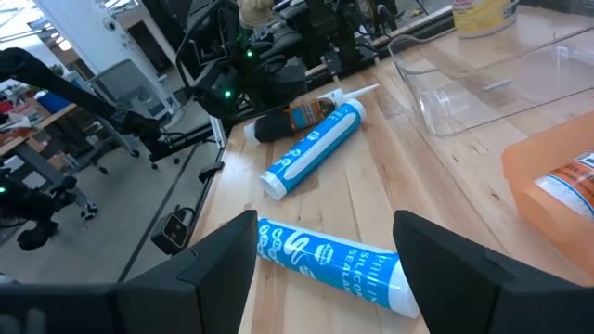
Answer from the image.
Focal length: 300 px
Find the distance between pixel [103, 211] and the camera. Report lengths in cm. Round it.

312 centimetres

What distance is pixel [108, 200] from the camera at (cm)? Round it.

330 centimetres

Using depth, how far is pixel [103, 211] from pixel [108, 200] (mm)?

213 millimetres

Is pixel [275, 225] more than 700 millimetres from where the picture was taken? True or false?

false

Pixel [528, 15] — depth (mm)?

579 millimetres

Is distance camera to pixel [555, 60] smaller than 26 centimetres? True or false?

false

